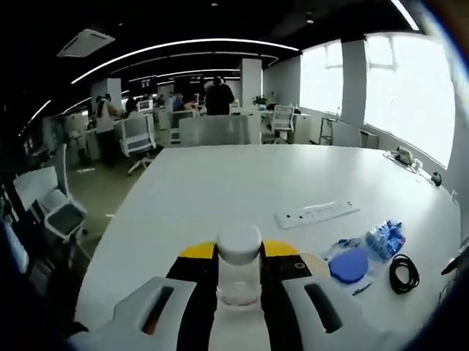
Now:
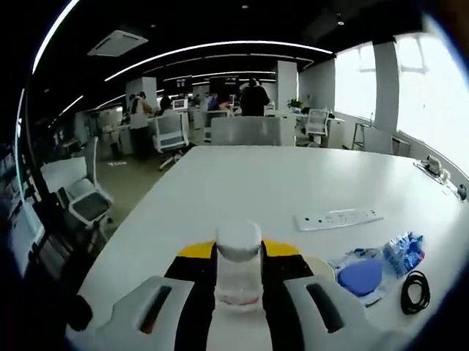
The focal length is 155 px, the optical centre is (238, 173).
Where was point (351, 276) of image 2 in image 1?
[340, 266]
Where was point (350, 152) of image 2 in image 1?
[320, 147]
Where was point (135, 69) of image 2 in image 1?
[101, 70]
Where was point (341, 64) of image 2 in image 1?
[307, 61]
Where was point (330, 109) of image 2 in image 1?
[295, 105]
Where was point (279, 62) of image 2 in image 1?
[244, 60]
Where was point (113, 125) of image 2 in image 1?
[80, 130]
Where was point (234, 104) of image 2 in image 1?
[198, 103]
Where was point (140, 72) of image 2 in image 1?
[106, 73]
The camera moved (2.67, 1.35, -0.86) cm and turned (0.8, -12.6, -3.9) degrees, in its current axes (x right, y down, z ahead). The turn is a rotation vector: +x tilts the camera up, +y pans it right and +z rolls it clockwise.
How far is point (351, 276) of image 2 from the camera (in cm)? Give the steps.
Same point in image 1: (340, 266)
Lens distortion: too large to triangulate
Depth ~ 16.8 cm
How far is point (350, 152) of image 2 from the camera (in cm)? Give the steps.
Same point in image 1: (320, 147)
Lens distortion: too large to triangulate
Depth ~ 76.0 cm
